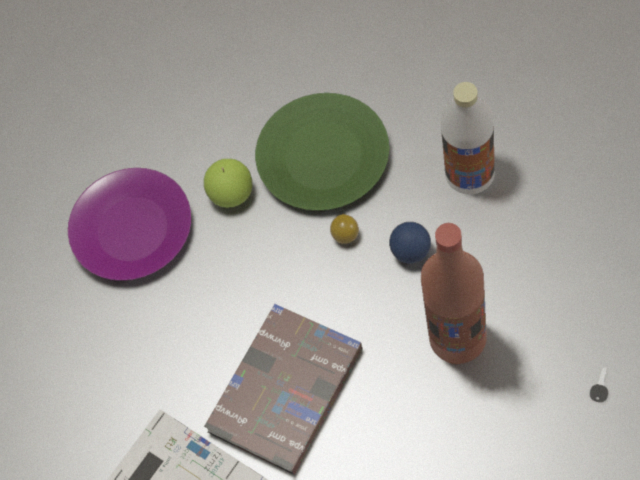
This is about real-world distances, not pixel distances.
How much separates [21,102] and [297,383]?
638mm

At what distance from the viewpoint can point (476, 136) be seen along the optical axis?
179.3cm

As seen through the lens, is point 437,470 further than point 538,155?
No

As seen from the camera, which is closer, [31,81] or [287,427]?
[287,427]

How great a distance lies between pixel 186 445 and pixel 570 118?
27.65 inches

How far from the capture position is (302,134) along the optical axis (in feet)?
6.55

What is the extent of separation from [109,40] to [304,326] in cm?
58.3

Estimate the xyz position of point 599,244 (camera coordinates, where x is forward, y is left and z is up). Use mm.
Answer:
(1867, -374, -6)

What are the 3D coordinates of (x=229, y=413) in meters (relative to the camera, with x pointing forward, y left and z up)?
(1.800, 0.117, -0.224)

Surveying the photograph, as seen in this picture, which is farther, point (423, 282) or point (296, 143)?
point (296, 143)

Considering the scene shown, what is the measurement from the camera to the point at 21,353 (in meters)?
1.90

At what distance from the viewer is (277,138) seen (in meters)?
1.99

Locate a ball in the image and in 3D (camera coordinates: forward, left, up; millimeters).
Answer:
[344,229], at (1882, -33, 14)

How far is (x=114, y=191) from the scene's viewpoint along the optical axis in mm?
1985

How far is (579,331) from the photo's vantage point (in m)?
1.82

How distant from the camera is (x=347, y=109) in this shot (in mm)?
1994

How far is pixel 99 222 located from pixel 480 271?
597mm

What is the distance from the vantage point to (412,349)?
1.83 meters
